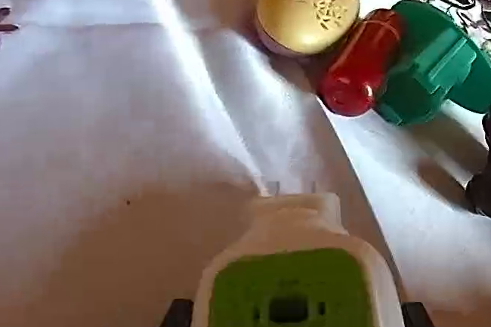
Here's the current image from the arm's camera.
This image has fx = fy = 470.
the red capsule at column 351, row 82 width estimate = 22 millimetres.
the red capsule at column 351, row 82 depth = 186 millimetres.
